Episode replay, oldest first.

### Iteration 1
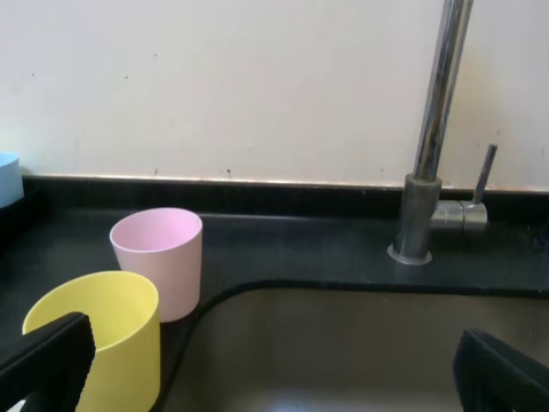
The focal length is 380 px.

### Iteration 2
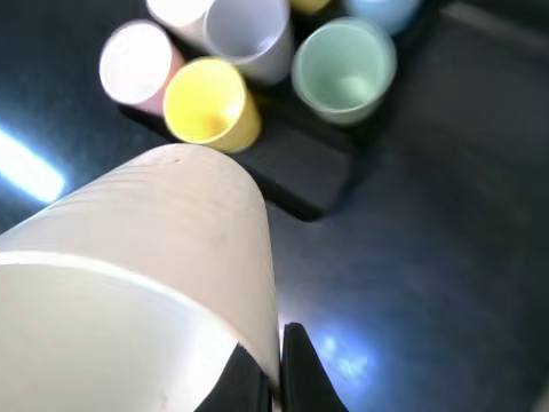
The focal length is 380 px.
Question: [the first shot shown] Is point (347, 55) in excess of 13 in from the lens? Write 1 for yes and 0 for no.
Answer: 1

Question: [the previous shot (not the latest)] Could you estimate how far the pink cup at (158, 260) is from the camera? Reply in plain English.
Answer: Depth: 11.4 in.

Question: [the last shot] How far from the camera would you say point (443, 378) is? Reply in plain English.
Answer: Maybe 13.3 in.

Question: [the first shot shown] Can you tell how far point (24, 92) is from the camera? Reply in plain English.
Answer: That's 18.4 in.

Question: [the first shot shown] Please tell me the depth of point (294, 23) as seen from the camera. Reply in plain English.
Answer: About 16.5 in from the camera.

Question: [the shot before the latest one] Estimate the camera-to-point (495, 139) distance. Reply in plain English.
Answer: Estimated at 18.3 in.

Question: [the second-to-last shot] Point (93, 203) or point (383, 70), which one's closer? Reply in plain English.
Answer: point (383, 70)

